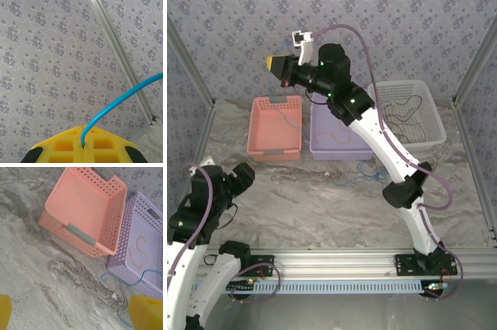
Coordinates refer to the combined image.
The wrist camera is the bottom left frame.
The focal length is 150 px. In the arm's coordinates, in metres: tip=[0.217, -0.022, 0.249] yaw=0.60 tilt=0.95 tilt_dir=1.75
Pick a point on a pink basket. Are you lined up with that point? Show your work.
Pink basket: at (84, 200)
Spot straight below the gripper: (10, 306)
Error right in the image ≈ 0.190 m
Error up in the image ≈ 0.334 m
Image right, in the arm's axes = (cos(yaw), sin(yaw)) = (cos(0.60), sin(0.60)) = (0.825, 0.565)
Image up, in the arm's axes = (-sin(yaw), cos(yaw)) = (-0.565, 0.825)
Move = error right × image right + error up × image up = 0.190 × (0.825, 0.565) + 0.334 × (-0.565, 0.825) = (-0.032, 0.383) m
New position = tip + move = (0.217, -0.022) + (-0.032, 0.383) = (0.185, 0.361) m
Distance to move = √((-0.032)² + 0.383²) = 0.384 m
Lined up (within 0.02 m)? 0.384 ≥ 0.02, so no
